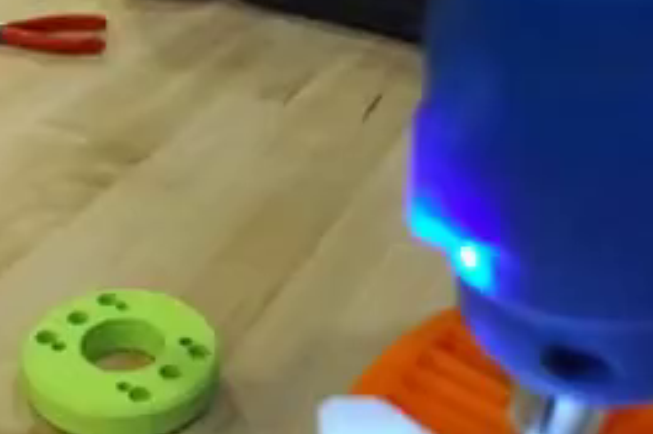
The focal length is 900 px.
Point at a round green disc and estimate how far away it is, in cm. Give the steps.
Location: (121, 346)
Opposite edges: (20, 364), (215, 364)
Size in pixels = 215 - 20 = 195 px
True size ≈ 8.4 cm
Distance = focal length * true size / size in pixels = 900 * 8.4 / 195 = 38.8 cm
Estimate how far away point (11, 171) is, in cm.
55.7
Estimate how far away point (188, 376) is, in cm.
38.7
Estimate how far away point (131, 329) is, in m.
0.417
